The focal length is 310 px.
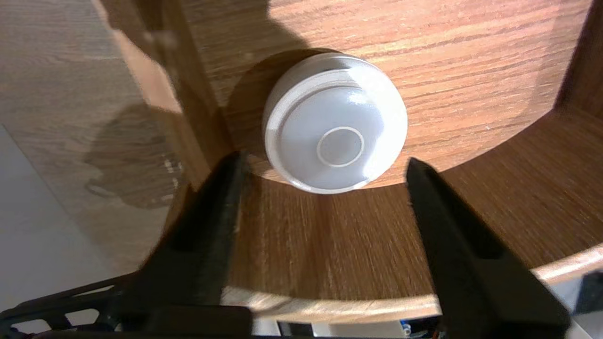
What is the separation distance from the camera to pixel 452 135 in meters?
0.240

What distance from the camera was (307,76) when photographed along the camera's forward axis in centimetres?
15.3

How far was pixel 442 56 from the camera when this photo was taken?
0.667ft

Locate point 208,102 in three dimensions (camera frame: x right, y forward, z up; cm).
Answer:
(-5.5, 18.6, 4.2)

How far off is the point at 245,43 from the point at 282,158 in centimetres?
7.6

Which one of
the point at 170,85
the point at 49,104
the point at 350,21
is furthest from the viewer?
the point at 49,104

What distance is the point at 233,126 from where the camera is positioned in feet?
0.706

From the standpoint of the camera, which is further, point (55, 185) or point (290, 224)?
point (55, 185)

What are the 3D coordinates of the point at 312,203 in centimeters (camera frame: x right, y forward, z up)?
(0.9, 23.0, -2.3)

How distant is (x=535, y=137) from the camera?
0.760 ft

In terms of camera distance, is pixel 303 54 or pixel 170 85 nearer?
pixel 170 85

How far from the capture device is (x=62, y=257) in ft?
2.919

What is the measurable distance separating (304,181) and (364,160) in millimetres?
36

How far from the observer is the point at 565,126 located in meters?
0.223

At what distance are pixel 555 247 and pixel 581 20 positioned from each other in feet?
0.480

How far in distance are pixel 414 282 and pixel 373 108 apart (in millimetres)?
107

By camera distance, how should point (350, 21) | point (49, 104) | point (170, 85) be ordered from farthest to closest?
1. point (49, 104)
2. point (350, 21)
3. point (170, 85)

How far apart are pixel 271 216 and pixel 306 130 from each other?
0.258 ft

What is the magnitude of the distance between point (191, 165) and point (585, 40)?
263 millimetres

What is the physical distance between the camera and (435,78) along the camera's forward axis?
0.211m

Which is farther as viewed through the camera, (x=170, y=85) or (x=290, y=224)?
(x=290, y=224)

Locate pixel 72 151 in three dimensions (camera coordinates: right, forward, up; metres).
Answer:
(-0.586, 0.792, 0.054)

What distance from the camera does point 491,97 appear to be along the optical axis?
0.734ft
